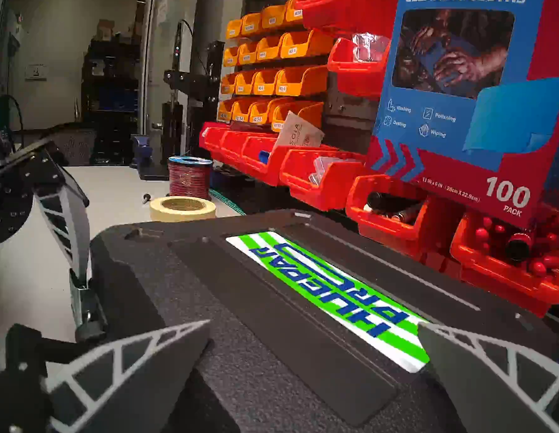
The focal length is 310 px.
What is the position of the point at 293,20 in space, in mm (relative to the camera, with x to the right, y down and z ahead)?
(24, -410, 626)

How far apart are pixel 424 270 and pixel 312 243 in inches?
3.14

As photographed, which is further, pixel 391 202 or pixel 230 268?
pixel 391 202

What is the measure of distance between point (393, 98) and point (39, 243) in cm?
48.7

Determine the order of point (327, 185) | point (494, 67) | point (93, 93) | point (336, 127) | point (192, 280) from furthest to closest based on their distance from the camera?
point (93, 93), point (336, 127), point (327, 185), point (494, 67), point (192, 280)

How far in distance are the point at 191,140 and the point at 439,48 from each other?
810 mm

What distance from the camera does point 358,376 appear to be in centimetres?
10.1

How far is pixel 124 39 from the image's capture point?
3.869 m

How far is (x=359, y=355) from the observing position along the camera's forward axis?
0.365ft

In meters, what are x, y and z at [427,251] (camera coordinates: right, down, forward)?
(0.162, 0.037, 0.316)

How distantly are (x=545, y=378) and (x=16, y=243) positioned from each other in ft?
1.799

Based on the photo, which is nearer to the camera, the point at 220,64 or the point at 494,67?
the point at 494,67

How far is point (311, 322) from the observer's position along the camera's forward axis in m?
0.129

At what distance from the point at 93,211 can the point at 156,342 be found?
557 mm

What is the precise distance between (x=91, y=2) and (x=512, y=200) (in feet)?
18.153

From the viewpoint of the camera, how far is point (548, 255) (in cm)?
20.6

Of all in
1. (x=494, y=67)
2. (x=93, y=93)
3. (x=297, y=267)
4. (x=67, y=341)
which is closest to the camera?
(x=297, y=267)

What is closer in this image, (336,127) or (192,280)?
(192,280)

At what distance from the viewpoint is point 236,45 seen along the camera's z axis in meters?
0.883

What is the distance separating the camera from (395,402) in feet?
0.298

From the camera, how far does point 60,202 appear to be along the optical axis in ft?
0.629

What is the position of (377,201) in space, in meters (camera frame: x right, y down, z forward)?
(0.110, -0.019, 0.341)

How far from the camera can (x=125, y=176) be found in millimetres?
832
